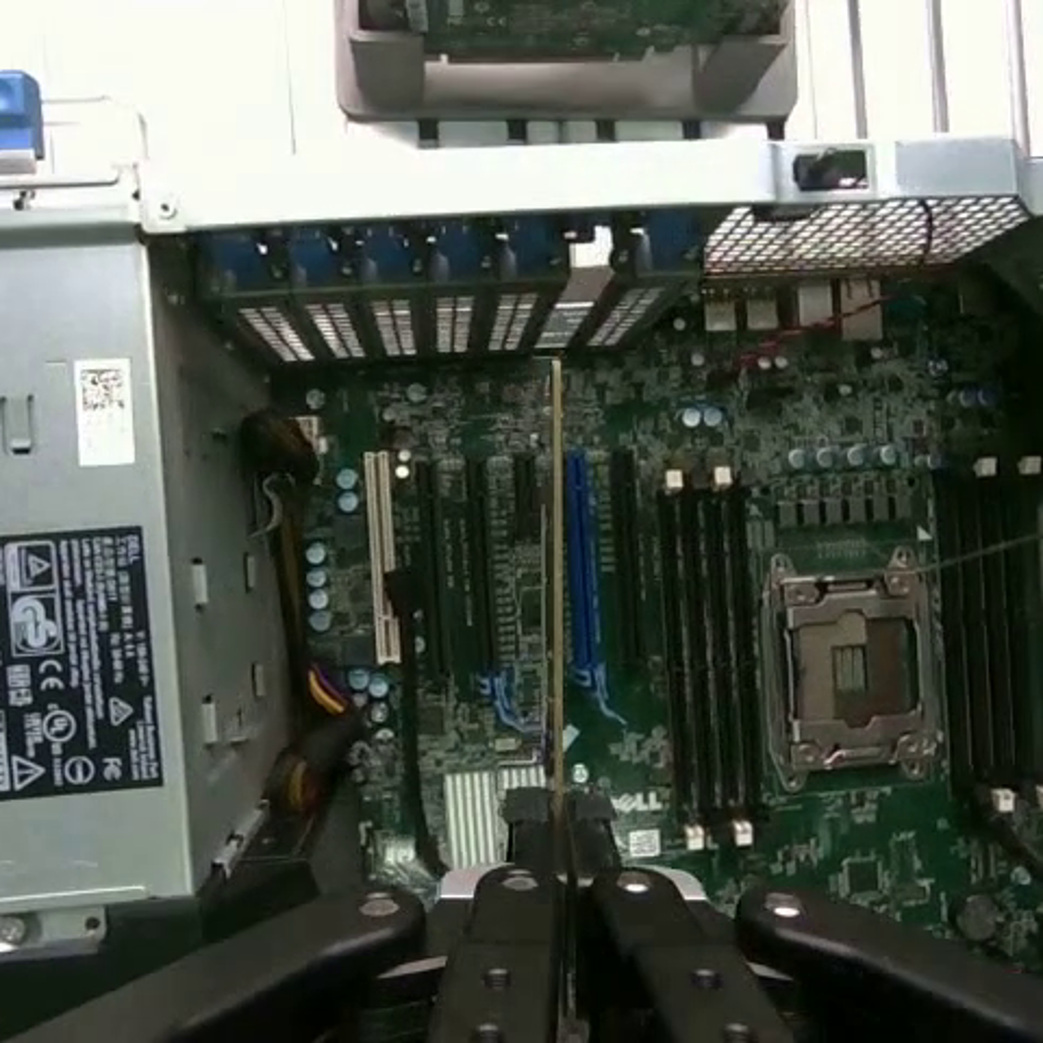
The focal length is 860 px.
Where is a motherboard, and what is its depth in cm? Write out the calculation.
Location: (798, 476)
Edges: (314, 655), (1026, 622)
Span in pixels = sqrt((1026 - 314)^2 + (655 - 622)^2) = 713 px
True span: about 31.2 cm
Depth = focal length * true span / span in pixels = 860 * 31.2 / 713 = 37.6 cm
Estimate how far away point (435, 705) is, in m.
0.36
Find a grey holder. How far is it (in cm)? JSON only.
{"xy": [739, 81], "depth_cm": 37.7}
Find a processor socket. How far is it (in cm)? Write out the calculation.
Location: (850, 657)
Edges: (842, 573), (858, 766)
Span in pixels = sqrt((858 - 842)^2 + (766 - 573)^2) = 194 px
True span: about 8.4 cm
Depth = focal length * true span / span in pixels = 860 * 8.4 / 194 = 37.2 cm
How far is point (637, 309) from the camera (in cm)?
29.9
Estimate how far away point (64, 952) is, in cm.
20.7
